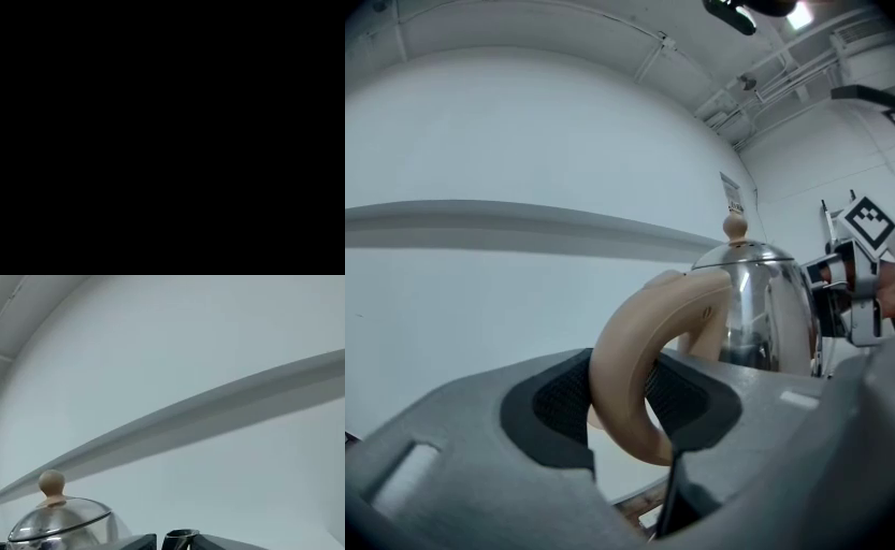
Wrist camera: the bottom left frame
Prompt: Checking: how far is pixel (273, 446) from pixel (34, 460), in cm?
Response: 153.0 centimetres

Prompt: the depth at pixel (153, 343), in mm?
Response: 797 millimetres

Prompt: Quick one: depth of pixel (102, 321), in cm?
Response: 101.7 centimetres

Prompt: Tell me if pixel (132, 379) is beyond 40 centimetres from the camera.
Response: yes

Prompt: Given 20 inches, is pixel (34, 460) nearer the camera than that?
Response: no

